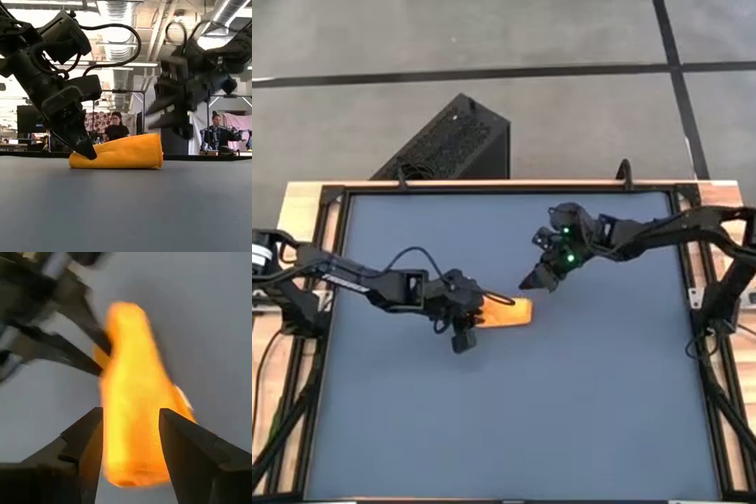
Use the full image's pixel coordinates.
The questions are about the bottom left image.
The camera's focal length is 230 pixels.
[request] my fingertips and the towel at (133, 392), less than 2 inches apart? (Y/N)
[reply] N
